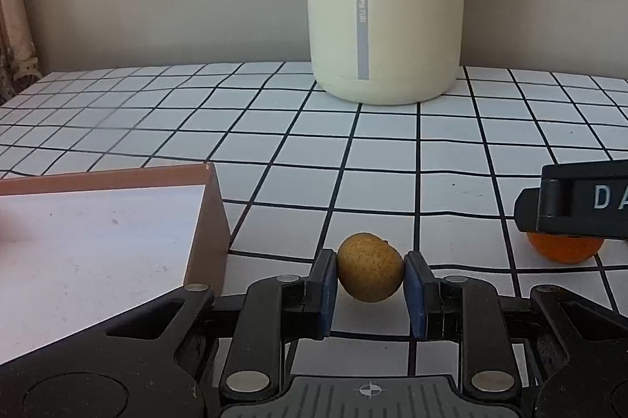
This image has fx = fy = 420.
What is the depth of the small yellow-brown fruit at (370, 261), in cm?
14.4
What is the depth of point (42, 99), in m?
0.387
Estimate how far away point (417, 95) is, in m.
0.332
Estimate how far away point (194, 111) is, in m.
0.336
